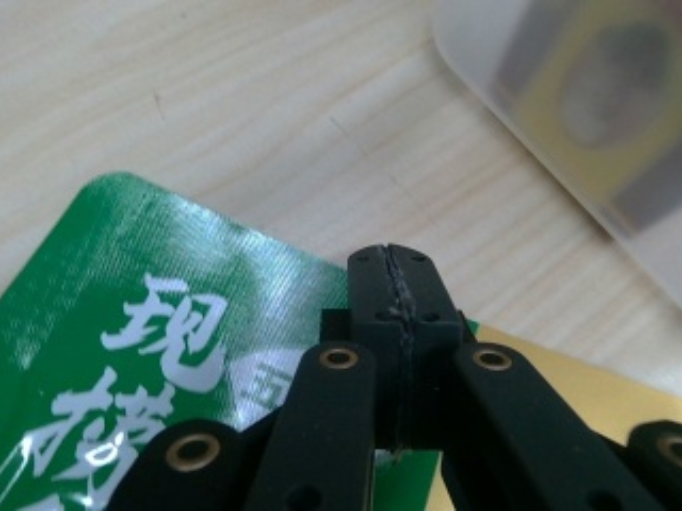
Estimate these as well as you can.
Where along the depth axis is the spot at pixel (631, 284), counting from the camera? I need it in millimeters.
Answer:
121
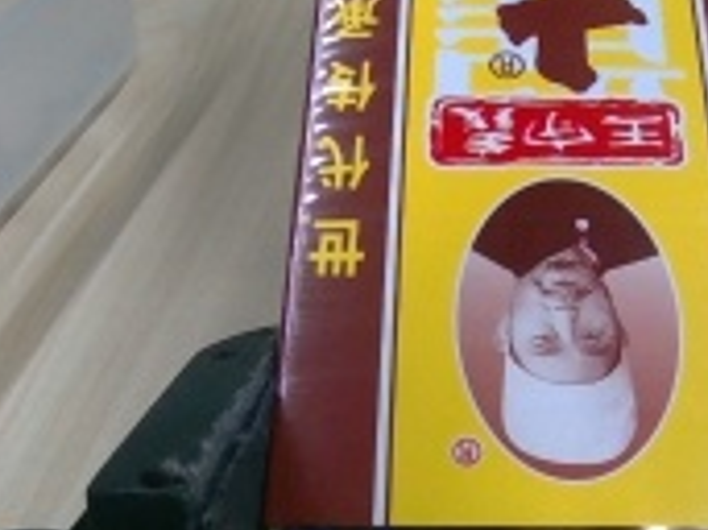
Where along the depth axis is the spot at pixel (552, 275), counting from the camera? I need it in millimeters.
Answer:
90
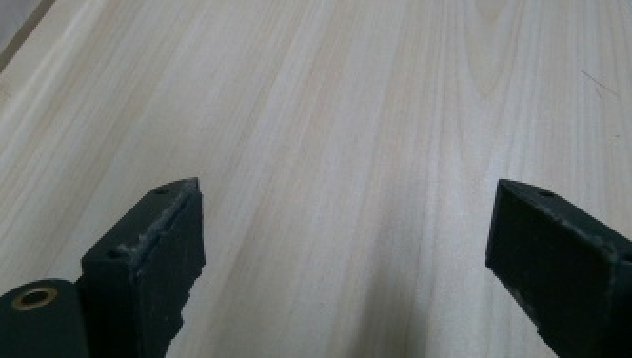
Where along the depth axis is the spot at pixel (408, 216), counting from the camera? I need it in millimeters.
Answer:
137
